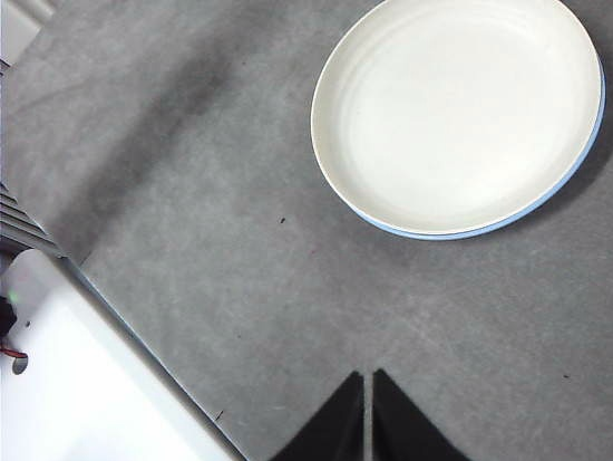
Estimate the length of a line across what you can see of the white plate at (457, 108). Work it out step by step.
Physical size ≈ 20.4 cm
Opposite edges: (311, 119), (600, 119)
Size in pixels = 600 - 311 = 289 px
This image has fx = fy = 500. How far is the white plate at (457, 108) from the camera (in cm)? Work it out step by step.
Distance from the camera = focal length × physical size / size in pixels = 500 × 20.4 / 289 = 35.3 cm
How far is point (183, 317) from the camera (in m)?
0.417
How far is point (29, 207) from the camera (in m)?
0.534
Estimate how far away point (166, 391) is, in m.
0.399
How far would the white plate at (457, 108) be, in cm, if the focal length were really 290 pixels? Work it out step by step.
Distance from the camera = focal length × physical size / size in pixels = 290 × 20.4 / 289 = 20.5 cm
